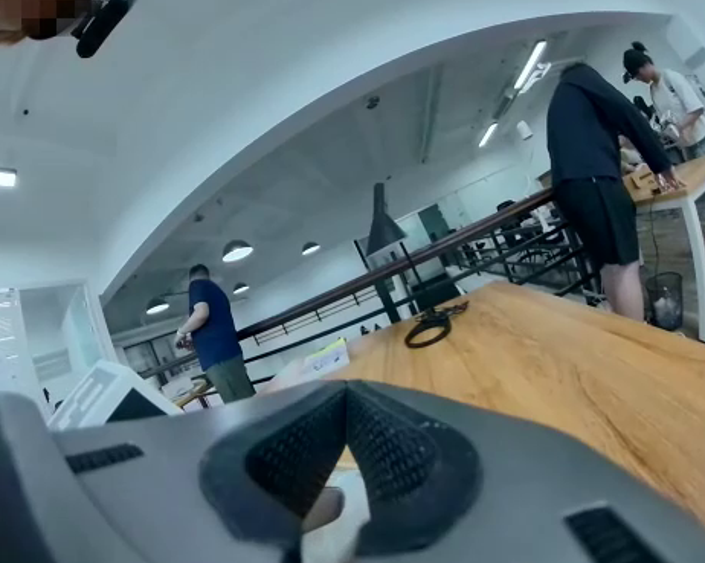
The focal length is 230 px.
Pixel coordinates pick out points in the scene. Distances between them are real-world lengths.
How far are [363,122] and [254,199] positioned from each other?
261.6 cm

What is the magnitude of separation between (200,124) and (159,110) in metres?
0.792

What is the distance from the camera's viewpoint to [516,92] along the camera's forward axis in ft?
9.022

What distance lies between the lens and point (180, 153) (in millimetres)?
1492

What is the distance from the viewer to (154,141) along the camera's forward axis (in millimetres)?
1568

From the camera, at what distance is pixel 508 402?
27.4cm

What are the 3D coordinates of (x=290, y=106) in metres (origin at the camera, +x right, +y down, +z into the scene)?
(-0.396, -1.141, 1.232)

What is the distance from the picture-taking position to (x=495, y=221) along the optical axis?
1.134 metres

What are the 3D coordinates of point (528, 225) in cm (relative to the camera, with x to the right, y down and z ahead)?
(193.4, -59.0, 214.1)

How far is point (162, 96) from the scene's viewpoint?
1470 mm

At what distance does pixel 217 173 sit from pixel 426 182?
5602mm

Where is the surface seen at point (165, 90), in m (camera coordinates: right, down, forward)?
(-1.858, -1.885, 1.449)

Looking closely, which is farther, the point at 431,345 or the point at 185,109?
the point at 185,109

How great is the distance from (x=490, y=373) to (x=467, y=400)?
0.245ft

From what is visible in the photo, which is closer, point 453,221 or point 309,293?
point 453,221

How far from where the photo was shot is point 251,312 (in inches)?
270.02

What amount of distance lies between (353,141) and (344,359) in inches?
168.83

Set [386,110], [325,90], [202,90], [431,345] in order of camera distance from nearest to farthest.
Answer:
[431,345] → [325,90] → [202,90] → [386,110]

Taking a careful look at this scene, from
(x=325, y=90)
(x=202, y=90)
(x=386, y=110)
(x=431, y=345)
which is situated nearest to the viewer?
(x=431, y=345)

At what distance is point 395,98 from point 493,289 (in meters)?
3.926

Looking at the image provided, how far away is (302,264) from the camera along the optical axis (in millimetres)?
6851

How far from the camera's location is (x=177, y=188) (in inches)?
59.51

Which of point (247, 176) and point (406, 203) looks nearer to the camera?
point (247, 176)
